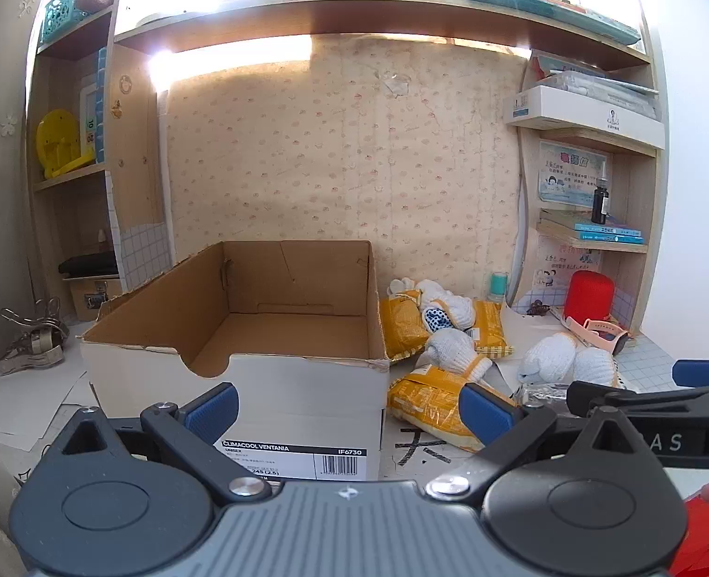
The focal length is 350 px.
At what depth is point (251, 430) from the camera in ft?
0.675

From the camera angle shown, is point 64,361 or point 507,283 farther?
point 507,283

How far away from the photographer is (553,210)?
0.463 m

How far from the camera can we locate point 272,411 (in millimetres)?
199

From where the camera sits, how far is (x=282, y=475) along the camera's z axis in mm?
220

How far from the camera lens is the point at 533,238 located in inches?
19.40

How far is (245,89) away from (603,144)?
1.725 ft

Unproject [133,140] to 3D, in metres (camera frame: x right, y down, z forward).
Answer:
(-0.321, -0.220, 0.397)

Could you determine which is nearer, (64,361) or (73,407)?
(73,407)

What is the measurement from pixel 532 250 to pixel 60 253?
0.802 meters

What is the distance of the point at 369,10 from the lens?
32.2cm

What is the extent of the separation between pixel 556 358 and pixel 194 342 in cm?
42.1

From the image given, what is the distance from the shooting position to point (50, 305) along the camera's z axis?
1.287ft

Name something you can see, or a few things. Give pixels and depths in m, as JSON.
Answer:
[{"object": "empty open cardboard shoe box", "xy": [241, 357], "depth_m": 0.187}]

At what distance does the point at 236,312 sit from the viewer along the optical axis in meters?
0.519

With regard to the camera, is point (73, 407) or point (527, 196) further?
point (527, 196)

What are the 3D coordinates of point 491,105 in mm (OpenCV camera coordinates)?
(206, -275, 439)

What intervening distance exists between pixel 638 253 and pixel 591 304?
0.123 metres
